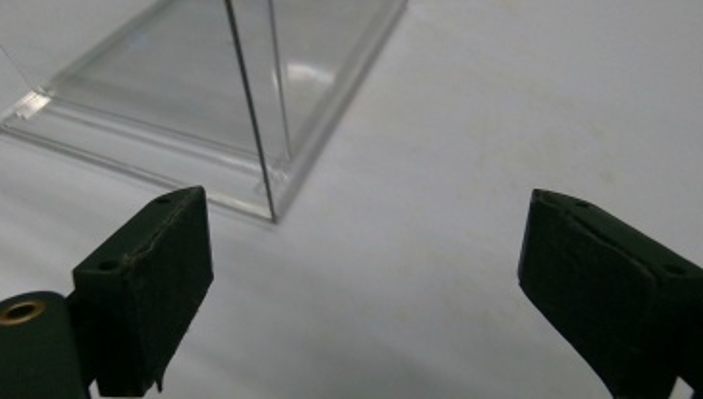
Point to the box, then give the depth in millimeters.
<212, 62>, 230 mm

How far apart, point to point, are the surface at <191, 91> and the surface at <542, 153> (millimeters)?
174

